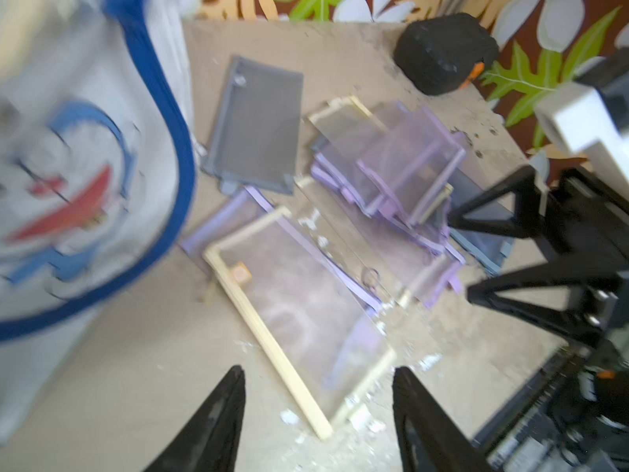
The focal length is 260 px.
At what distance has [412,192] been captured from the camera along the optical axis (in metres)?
0.383

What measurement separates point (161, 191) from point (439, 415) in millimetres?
327

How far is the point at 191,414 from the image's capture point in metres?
0.256

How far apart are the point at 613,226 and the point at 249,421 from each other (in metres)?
0.323

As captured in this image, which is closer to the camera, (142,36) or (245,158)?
(142,36)

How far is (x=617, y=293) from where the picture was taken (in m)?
0.140

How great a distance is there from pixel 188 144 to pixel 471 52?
0.618 meters

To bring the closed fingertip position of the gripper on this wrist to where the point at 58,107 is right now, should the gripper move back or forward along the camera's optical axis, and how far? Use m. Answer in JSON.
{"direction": "forward", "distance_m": 0.031}

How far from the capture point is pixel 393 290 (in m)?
0.359

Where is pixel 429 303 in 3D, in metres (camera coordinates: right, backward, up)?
(0.163, -0.371, -0.089)

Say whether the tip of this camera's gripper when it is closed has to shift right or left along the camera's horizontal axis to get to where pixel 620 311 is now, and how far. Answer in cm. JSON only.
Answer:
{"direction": "right", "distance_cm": 17.0}

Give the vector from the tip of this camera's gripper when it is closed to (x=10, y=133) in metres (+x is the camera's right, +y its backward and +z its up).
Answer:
(-0.123, -0.012, 0.088)

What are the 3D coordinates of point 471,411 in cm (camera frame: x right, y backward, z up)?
(19.8, -33.1, -20.7)

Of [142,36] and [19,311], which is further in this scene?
[19,311]

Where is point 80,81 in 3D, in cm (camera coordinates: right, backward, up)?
(-11.3, -13.0, 7.0)

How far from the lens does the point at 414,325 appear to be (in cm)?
35.3

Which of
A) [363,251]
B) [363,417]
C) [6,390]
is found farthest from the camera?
[363,251]

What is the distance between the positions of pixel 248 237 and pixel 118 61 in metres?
0.210

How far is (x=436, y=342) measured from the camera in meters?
0.353

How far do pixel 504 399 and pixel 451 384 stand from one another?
0.274ft

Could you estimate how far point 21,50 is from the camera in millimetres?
100

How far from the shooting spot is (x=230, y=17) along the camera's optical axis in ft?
1.607

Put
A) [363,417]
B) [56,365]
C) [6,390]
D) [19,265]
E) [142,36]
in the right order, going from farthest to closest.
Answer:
1. [363,417]
2. [56,365]
3. [6,390]
4. [19,265]
5. [142,36]

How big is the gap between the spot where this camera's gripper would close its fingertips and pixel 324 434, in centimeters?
23.0

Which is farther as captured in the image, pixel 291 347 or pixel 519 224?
pixel 291 347

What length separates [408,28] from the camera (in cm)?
52.5

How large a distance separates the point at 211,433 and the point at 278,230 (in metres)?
0.284
